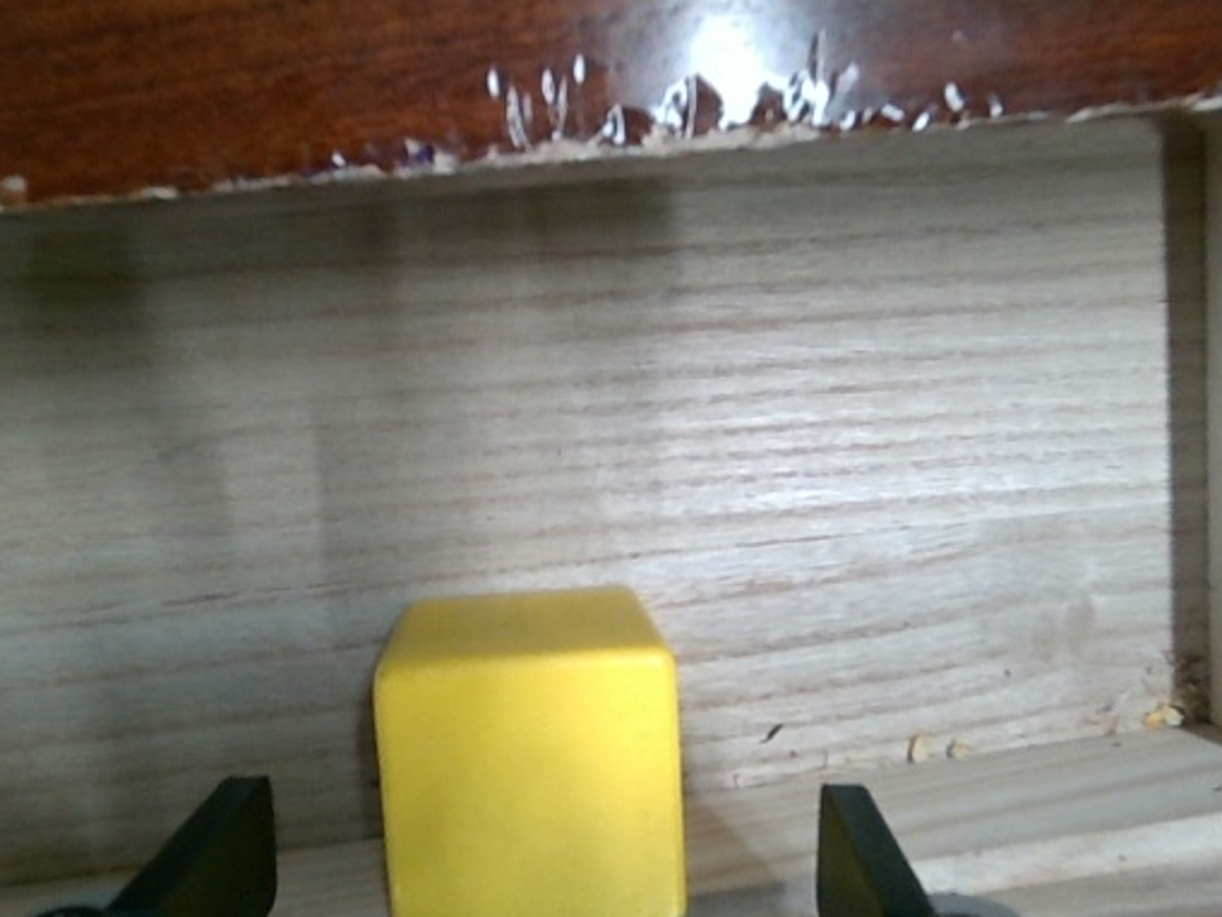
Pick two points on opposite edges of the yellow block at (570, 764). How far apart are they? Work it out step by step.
True size ~ 4.9 cm
Endpoints: (382, 779), (677, 756)
Size in pixels = sqrt((677 - 382)**2 + (779 - 756)**2) = 296 px
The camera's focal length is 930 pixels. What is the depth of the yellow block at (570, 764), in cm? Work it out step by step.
Depth = focal length * true size / size in pixels = 930 * 4.9 / 296 = 15.4 cm
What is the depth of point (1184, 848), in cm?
18.2
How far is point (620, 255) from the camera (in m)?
0.196
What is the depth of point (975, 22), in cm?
11.3
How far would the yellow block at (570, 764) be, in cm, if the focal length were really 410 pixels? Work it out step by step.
Depth = focal length * true size / size in pixels = 410 * 4.9 / 296 = 6.8 cm
